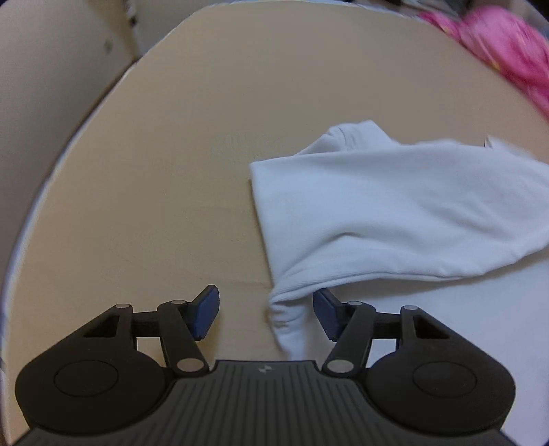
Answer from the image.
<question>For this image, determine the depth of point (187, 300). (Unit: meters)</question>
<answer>about 0.199 m</answer>
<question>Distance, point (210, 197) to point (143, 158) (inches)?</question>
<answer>about 4.8 in</answer>
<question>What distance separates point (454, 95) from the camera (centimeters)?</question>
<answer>about 39.7 cm</answer>
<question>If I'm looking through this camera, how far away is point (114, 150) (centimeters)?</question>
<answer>about 30.4 cm</answer>
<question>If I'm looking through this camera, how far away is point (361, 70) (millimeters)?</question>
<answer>about 413 mm</answer>
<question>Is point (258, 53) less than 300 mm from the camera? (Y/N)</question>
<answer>N</answer>
